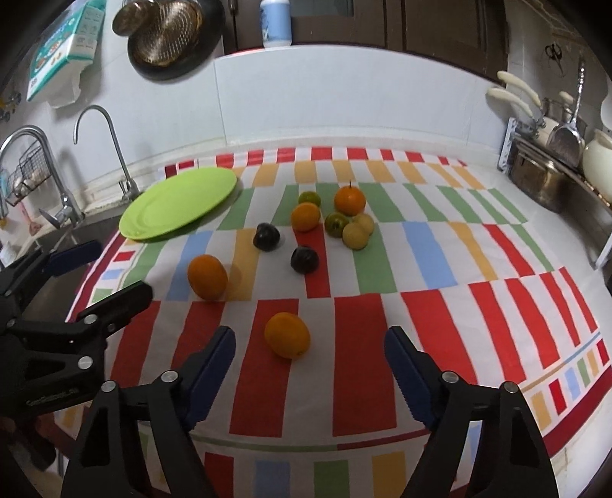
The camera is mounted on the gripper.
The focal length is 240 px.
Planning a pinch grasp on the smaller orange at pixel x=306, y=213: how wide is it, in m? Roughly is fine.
0.03 metres
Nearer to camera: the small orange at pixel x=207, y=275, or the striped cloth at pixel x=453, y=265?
the small orange
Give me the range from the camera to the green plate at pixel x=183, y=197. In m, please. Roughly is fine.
0.36 metres
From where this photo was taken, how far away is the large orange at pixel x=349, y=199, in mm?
281 millimetres
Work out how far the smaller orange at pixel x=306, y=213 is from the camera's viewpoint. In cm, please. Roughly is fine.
26 centimetres
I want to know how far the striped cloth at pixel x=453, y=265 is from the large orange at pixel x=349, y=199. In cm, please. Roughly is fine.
15 centimetres
